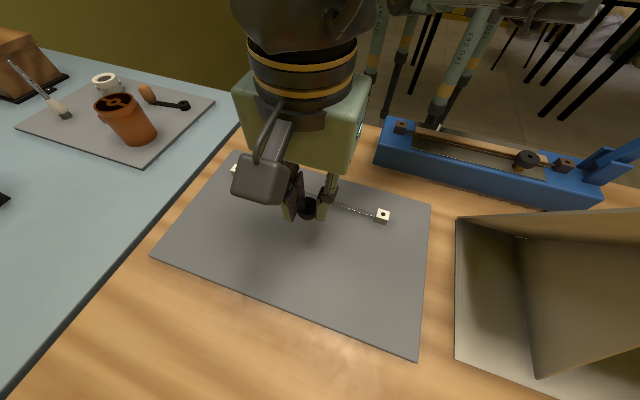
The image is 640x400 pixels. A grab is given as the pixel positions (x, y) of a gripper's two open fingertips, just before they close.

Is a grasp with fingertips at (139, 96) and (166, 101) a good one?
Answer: Yes

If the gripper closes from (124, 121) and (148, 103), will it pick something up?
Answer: No

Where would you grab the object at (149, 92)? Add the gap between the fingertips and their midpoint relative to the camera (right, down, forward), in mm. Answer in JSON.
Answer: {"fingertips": [[142, 109], [164, 93]], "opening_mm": 64, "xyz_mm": [-354, -211, 480]}

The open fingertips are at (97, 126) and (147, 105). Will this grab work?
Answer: Yes

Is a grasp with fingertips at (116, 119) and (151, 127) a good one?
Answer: No

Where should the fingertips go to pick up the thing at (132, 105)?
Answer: [[100, 128], [149, 108]]

